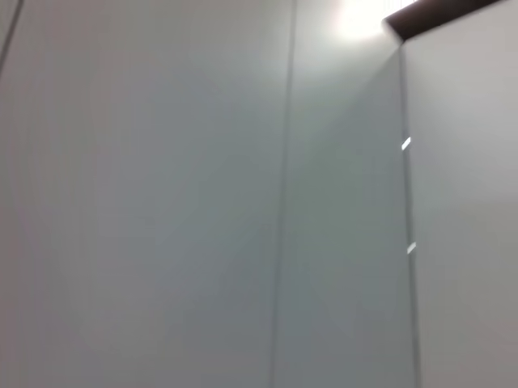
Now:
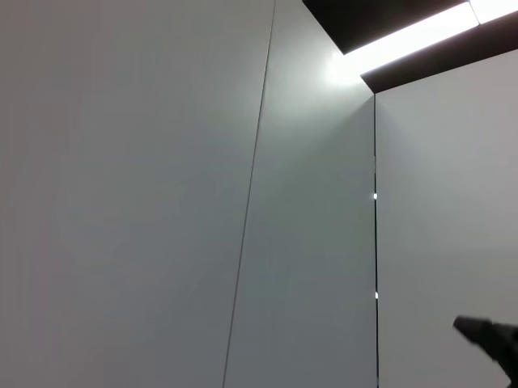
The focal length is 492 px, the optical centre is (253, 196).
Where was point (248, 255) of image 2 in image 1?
[287, 220]
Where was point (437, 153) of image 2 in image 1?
[468, 101]
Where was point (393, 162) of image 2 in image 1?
[424, 114]
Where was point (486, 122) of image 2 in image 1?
[516, 66]
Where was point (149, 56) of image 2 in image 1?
[179, 39]
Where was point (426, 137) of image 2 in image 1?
[455, 85]
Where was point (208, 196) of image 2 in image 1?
[245, 168]
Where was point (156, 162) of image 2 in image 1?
[195, 141]
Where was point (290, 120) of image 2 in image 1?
[317, 83]
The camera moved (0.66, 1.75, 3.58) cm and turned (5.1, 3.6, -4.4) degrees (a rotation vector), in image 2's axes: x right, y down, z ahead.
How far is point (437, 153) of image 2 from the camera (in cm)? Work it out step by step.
Match in image 1: (468, 101)
Lens distortion: small
Without the rotation = (468, 101) rotated by (-5.1, -3.6, 4.4) degrees = (435, 162)
Shift in y = 162 - 153 = 9 px, too small to triangulate
Depth: about 103.5 cm
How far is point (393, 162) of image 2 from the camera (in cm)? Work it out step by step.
Match in image 1: (424, 114)
Lens distortion: small
Without the rotation = (424, 114) rotated by (-5.1, -3.6, 4.4) degrees = (393, 171)
Shift in y = 171 - 162 = 9 px, too small to triangulate
Depth: about 111.1 cm
